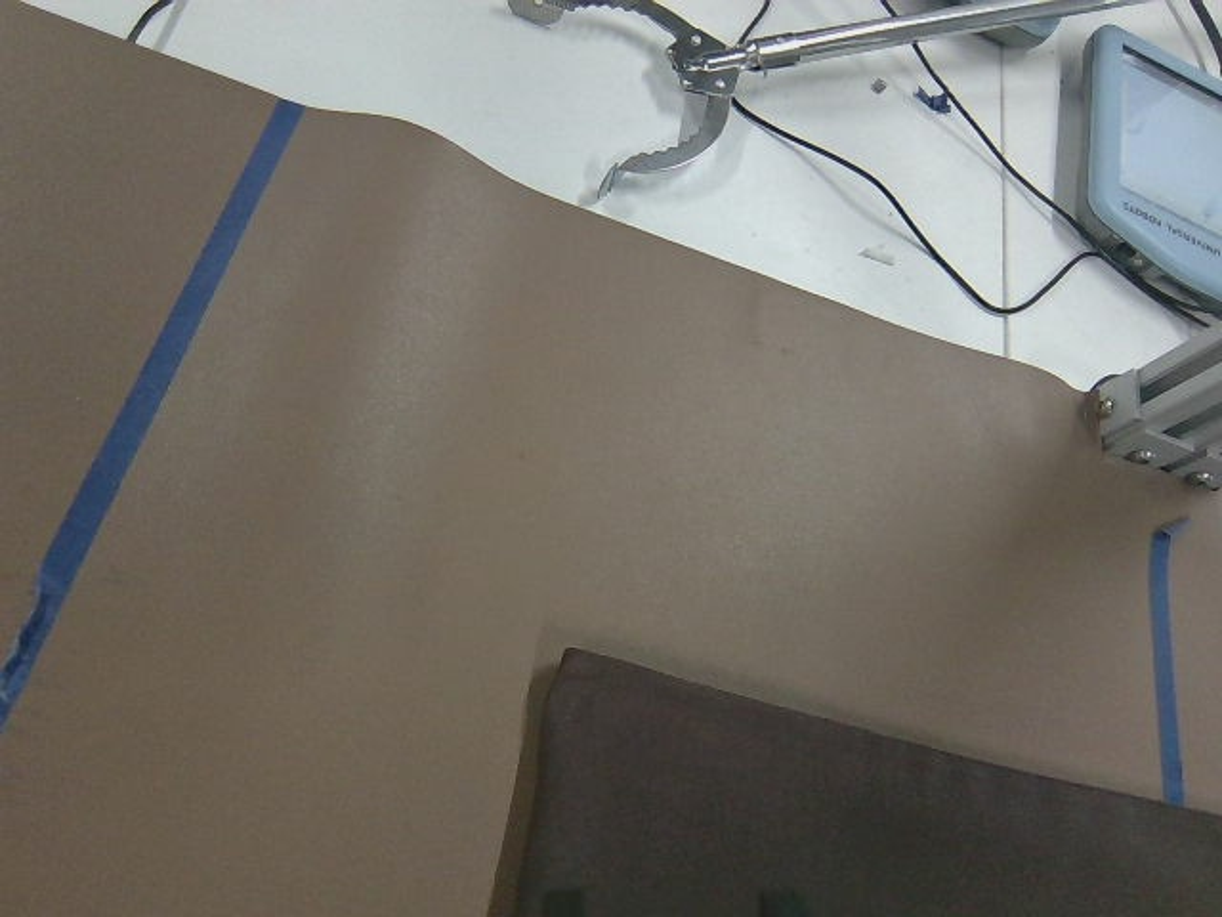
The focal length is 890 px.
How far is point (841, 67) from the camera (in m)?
0.61
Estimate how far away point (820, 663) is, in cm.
31.9
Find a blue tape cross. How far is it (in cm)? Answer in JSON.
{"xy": [1159, 545], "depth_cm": 38.8}
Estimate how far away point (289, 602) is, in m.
0.27
